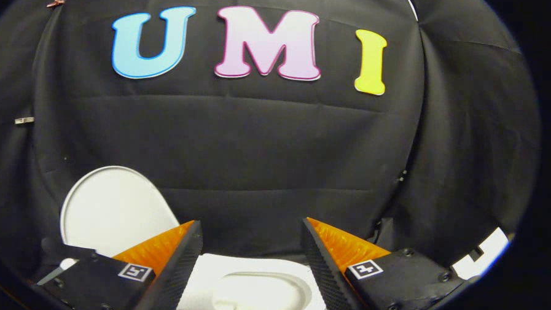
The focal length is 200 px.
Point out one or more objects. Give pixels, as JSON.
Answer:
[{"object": "white oval toilet lid", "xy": [113, 211]}, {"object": "open bowl", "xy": [254, 297]}]

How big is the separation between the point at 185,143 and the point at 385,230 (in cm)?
115.4

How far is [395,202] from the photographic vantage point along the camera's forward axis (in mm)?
936

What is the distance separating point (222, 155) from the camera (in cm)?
66.4

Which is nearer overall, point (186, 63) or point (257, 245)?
point (186, 63)

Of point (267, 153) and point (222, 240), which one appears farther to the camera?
point (222, 240)

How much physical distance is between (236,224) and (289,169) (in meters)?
0.344

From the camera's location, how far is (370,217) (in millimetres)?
936

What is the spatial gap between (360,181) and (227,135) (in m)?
0.595

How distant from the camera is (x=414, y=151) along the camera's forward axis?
0.839 m

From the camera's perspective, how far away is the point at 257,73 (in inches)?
23.24

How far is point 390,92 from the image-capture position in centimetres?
70.9

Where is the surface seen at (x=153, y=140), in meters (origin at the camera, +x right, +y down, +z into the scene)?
(-0.414, -0.051, 0.598)

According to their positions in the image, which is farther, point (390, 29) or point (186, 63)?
point (390, 29)

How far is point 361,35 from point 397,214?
3.294 feet

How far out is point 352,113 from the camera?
704mm

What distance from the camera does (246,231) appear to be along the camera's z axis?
2.625ft

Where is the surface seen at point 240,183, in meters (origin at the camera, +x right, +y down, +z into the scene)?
(-0.124, 0.121, 0.713)
